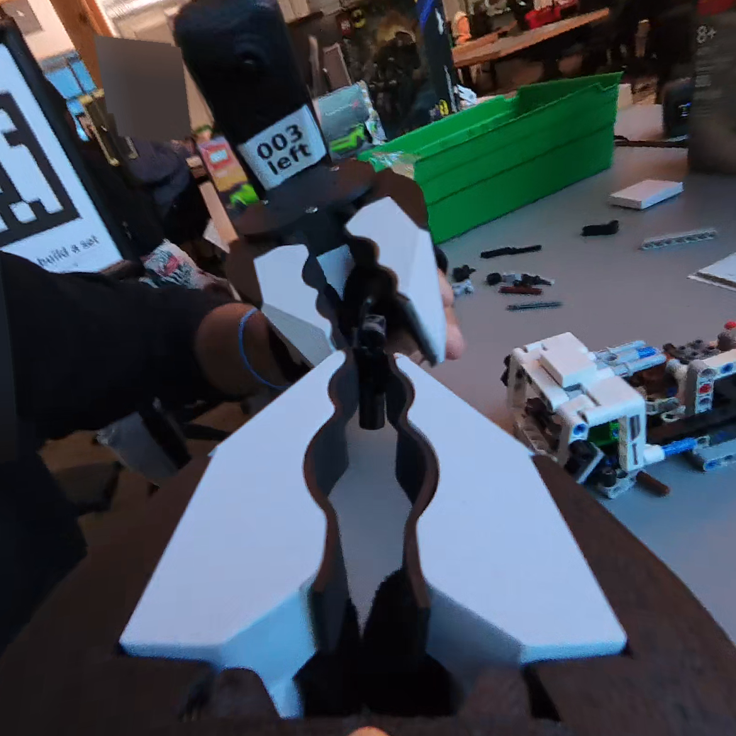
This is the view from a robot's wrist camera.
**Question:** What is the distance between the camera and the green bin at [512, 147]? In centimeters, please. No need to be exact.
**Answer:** 61 cm.

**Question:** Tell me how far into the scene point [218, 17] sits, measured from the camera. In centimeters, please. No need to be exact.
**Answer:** 21 cm.

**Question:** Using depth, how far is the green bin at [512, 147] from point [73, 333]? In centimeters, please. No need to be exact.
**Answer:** 50 cm.

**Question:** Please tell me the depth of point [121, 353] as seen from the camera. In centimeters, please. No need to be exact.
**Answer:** 42 cm.

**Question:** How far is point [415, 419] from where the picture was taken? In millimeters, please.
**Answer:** 105 mm.

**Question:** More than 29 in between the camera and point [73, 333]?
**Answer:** Nope.

